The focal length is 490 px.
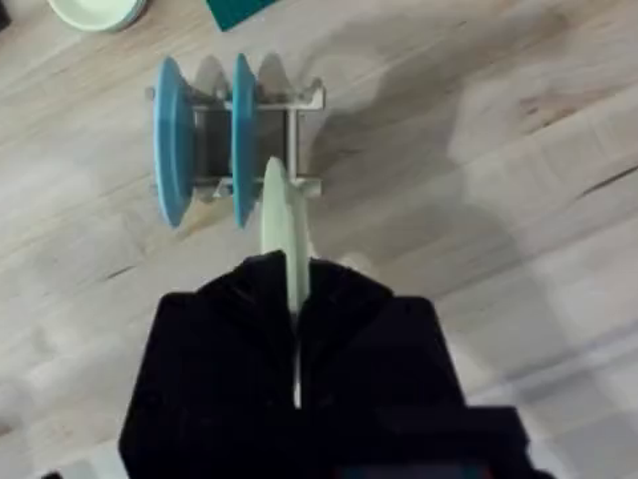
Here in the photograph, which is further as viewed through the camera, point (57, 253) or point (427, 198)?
point (57, 253)

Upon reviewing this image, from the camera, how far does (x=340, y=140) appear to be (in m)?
0.387

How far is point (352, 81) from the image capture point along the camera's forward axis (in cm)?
37.8

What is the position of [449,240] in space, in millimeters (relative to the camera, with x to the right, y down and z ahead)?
(104, 0, 395)

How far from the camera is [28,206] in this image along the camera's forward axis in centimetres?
41.4

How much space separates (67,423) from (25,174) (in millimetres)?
235

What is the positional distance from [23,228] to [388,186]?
32.1 centimetres

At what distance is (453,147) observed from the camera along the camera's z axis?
1.254 feet

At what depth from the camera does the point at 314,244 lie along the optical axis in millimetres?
403

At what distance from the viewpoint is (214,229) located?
1.332ft

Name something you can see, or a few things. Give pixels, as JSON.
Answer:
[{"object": "plate", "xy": [279, 240]}]

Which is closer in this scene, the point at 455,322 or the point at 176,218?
the point at 176,218

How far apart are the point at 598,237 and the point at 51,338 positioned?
0.473 m

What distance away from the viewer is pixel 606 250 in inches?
15.32

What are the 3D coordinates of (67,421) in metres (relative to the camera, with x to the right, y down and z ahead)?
(-0.238, 0.172, 0.449)

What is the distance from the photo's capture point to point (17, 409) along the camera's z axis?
45.0 centimetres

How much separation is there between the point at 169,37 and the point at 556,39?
29.4cm
